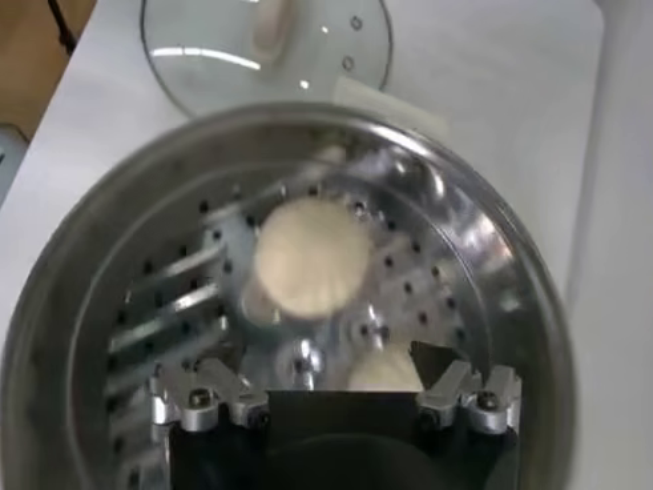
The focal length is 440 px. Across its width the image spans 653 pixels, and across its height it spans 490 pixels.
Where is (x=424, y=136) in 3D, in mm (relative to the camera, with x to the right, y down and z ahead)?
(58, -64, 260)

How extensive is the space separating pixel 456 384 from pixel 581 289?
405 mm

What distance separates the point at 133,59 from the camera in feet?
1.51

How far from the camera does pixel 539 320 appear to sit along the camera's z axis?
9.97 inches

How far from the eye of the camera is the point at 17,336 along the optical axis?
200mm

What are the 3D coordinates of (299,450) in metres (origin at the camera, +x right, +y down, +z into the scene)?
(-0.008, 0.063, 0.132)

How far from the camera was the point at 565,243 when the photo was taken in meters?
0.52

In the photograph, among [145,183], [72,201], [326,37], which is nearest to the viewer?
[145,183]

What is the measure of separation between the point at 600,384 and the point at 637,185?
21.2 centimetres

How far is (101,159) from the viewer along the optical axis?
43.3 cm

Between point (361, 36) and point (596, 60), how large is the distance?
0.32 m

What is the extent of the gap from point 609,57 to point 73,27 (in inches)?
51.27

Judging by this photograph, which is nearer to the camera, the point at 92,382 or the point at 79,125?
the point at 92,382

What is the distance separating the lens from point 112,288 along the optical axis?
27.3 centimetres

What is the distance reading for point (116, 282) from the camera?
0.27 metres

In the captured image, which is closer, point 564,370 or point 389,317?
point 564,370

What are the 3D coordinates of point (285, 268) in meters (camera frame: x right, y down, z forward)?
(-0.026, 0.014, 0.264)

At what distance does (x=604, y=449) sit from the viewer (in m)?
0.46

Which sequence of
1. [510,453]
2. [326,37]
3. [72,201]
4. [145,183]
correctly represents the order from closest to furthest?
[510,453] < [145,183] < [72,201] < [326,37]

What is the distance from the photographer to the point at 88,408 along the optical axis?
25.6cm

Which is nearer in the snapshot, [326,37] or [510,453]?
[510,453]

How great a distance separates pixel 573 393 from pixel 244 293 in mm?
204

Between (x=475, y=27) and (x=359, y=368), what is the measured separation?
1.535 feet
